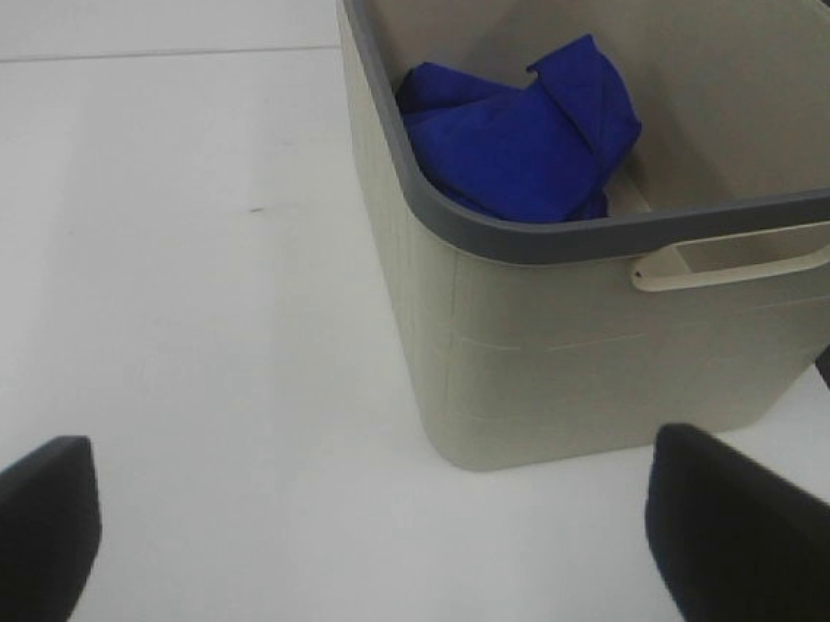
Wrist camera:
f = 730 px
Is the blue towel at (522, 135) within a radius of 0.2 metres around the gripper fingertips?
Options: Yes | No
No

